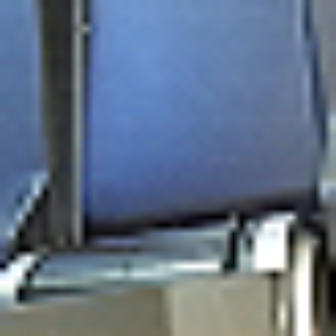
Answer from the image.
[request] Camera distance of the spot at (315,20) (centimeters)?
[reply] approximately 43.3 centimeters
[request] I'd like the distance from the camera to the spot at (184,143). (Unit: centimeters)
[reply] approximately 49.8 centimeters
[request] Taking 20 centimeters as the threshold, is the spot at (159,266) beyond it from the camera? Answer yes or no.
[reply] yes
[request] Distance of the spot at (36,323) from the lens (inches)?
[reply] approximately 8.9 inches
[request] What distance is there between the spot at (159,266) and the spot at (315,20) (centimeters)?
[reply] approximately 17.4 centimeters
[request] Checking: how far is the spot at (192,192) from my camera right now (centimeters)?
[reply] approximately 48.8 centimeters
